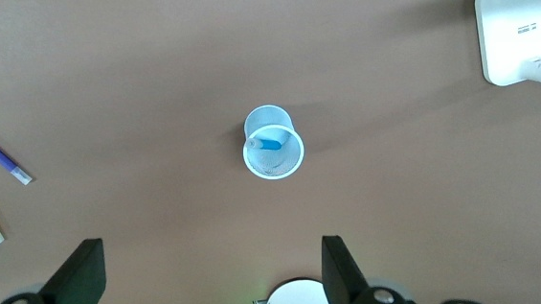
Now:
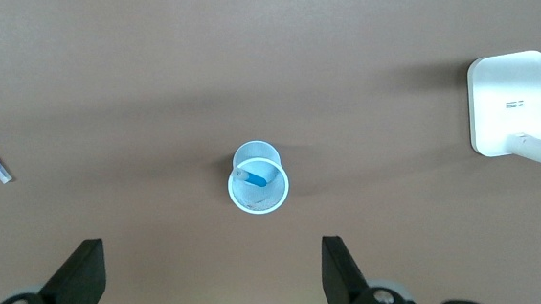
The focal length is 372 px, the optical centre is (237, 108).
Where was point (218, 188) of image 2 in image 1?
[233, 157]
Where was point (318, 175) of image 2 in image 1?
[331, 130]
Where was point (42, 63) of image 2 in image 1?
[36, 62]
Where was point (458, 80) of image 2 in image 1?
[465, 11]
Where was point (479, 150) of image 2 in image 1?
[492, 80]
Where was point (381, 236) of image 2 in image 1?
[401, 178]
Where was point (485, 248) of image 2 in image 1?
[505, 175]
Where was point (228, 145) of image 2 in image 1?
[237, 113]
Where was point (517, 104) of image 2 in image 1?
[530, 27]
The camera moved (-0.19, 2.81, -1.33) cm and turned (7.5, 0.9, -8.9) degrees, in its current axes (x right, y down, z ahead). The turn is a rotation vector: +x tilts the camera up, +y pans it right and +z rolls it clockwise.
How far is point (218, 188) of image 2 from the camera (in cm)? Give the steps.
In image 1: (233, 157)
Lens distortion: small
Without the rotation = (233, 157) rotated by (-7.5, -0.9, 8.9) degrees = (215, 206)
Parallax in y = 206 - 188 = 18 px
Pixels from centre = 206 - 108 = 98 px
Depth = (focal length * move down - pixels from centre * move ahead) / parallax = (372 * 2.81 - 98 * (-1.33)) / 18 = (1045.32 - (-130.34)) / 18 = 1175.66 / 18 = 65.3 cm
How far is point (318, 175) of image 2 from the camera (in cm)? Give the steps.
In image 1: (331, 130)
Lens distortion: small
Without the rotation = (331, 130) rotated by (-7.5, -0.9, 8.9) degrees = (318, 193)
Parallax in y = 193 - 175 = 18 px
Pixels from centre = 193 - 108 = 85 px
Depth = (focal length * move down - pixels from centre * move ahead) / parallax = (372 * 2.81 - 85 * (-1.33)) / 18 = (1045.32 - (-113.05)) / 18 = 1158.37 / 18 = 64.4 cm
